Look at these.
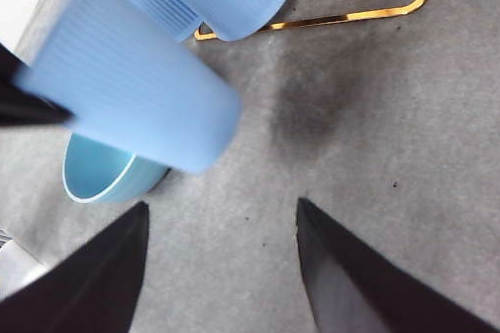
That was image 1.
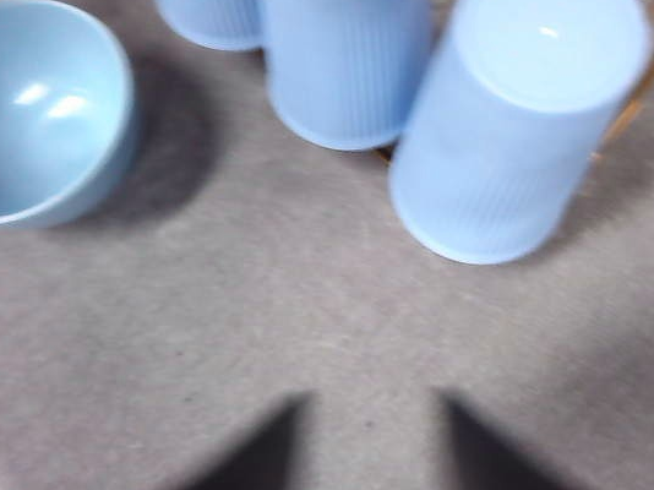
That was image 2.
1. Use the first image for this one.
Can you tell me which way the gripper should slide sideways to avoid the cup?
right
